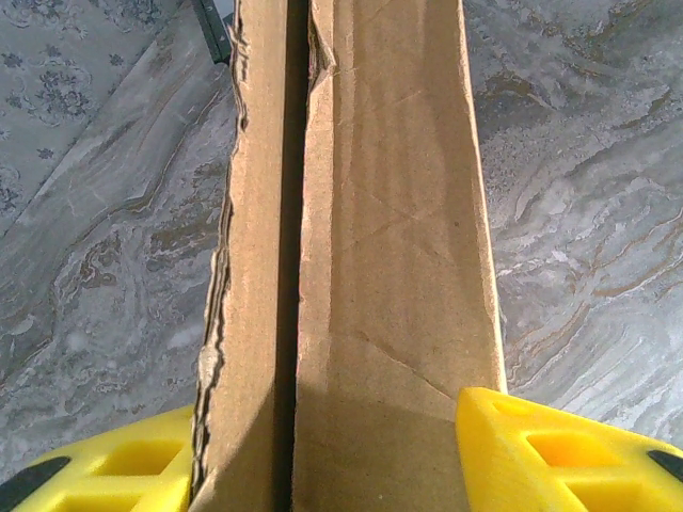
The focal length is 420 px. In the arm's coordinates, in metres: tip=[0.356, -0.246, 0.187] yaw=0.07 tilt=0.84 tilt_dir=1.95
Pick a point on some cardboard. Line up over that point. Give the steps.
Cardboard: at (397, 330)
Spot straight below the gripper: (352, 414)
Offset right in the picture ≈ 0.010 m
Offset up in the picture ≈ 0.018 m
Picture right, in the arm's axes = (cos(yaw), sin(yaw)) = (cos(0.07), sin(0.07)) = (0.998, 0.070)
Picture up, in the arm's axes = (-sin(yaw), cos(yaw)) = (-0.070, 0.998)
Move = offset right * picture right + offset up * picture up = 0.010 * (0.998, 0.070) + 0.018 * (-0.070, 0.998) = (0.009, 0.019) m
New position = tip + move = (0.356, -0.246) + (0.009, 0.019) = (0.365, -0.227) m
Distance to move = sqrt(0.009^2 + 0.019^2) = 0.021 m
Lined up already (within 0.02 m)? 0.021 >= 0.02, so no
